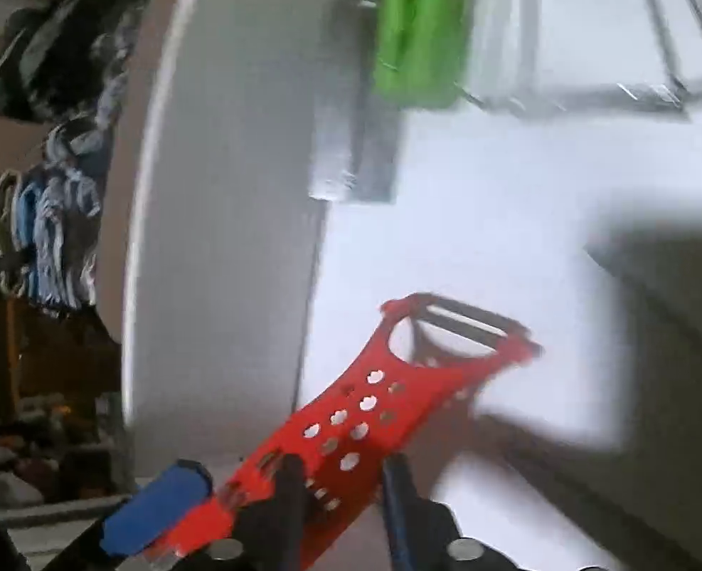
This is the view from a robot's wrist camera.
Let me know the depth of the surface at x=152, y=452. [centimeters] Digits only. 18.3
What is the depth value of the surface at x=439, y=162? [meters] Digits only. 0.189
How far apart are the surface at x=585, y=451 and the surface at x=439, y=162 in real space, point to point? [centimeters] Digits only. 13.3
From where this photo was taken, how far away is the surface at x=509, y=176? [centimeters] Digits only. 16.4
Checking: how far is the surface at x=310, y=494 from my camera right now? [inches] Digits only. 5.1
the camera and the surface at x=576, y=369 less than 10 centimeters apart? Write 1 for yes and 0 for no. 0
